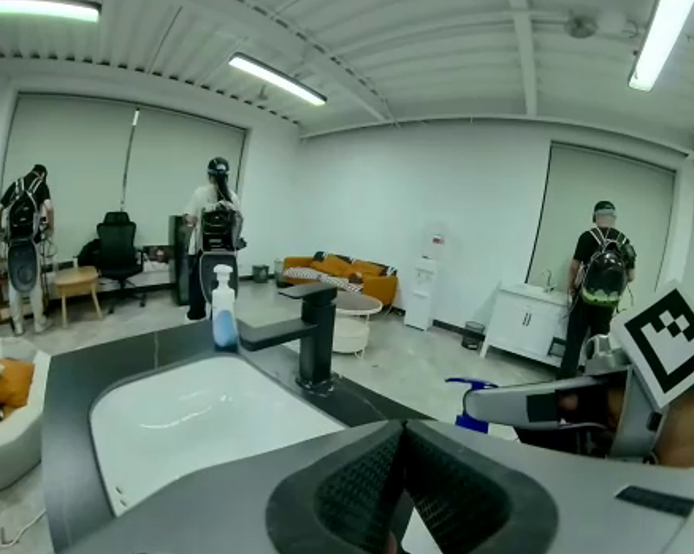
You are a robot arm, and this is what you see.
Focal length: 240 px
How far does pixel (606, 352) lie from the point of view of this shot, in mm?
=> Pixel (606, 352) sits about 104 mm away.
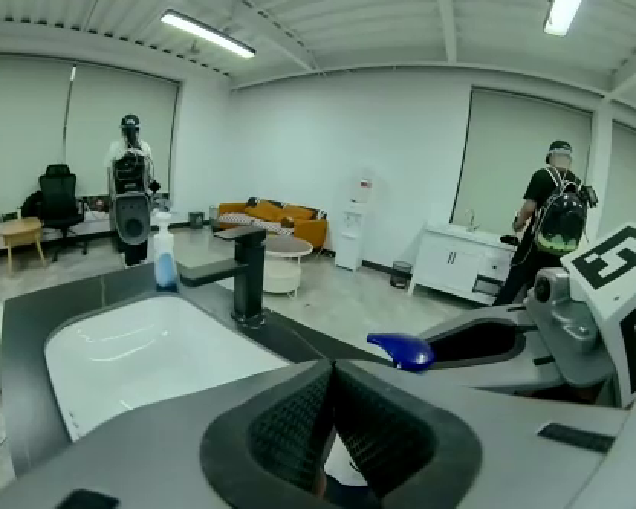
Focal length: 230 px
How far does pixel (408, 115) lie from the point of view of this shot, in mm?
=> Pixel (408, 115) sits about 2651 mm away.
